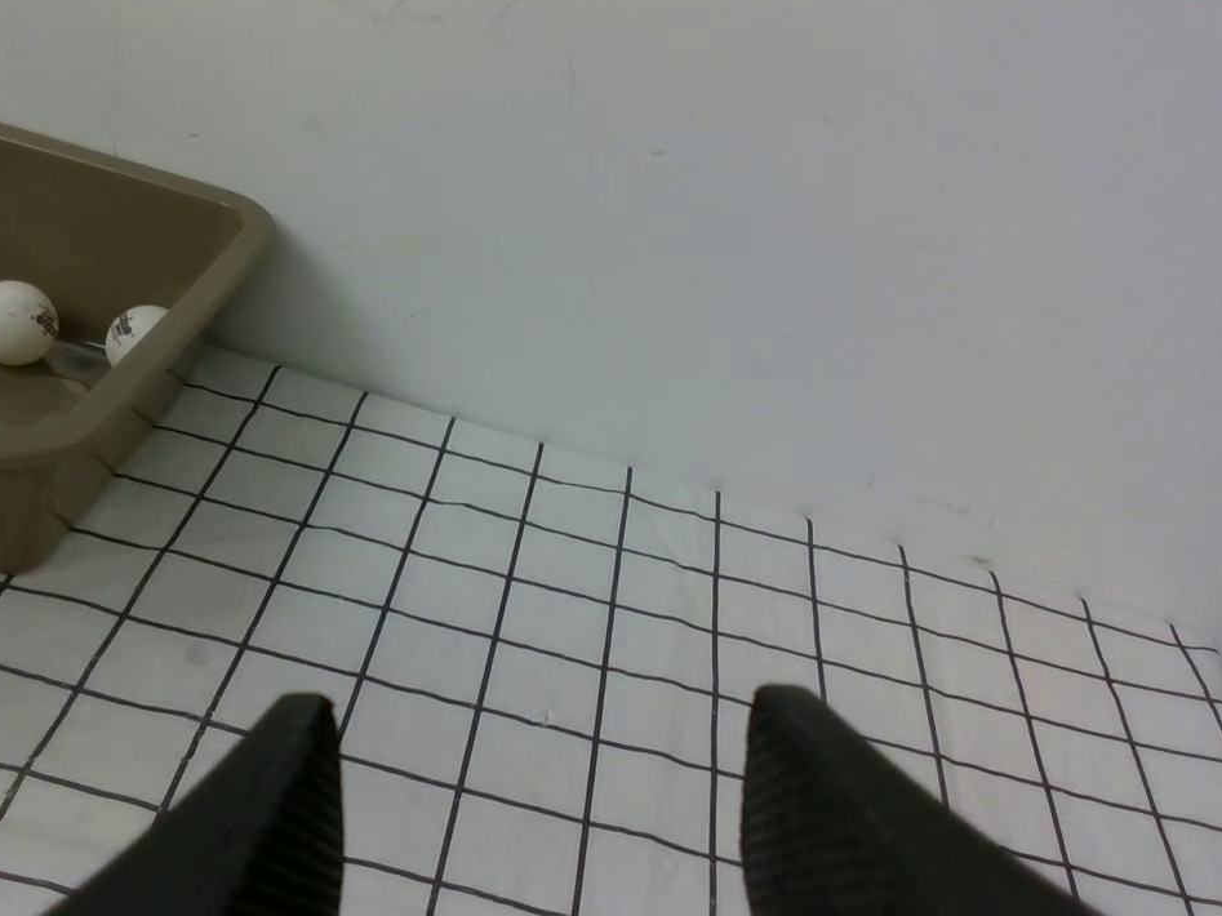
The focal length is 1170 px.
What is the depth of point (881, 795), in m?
0.09
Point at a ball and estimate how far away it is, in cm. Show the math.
Pixel: (9, 314)
Opposite edges: (12, 281), (12, 365)
Size in pixels = 365 − 281 = 84 px
Real size ≈ 3.9 cm
Distance from the camera = focal length × real size ÷ size in pixels = 1170 × 3.9 ÷ 84 = 54.3 cm
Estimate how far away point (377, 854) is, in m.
0.40
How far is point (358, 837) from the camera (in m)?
0.40
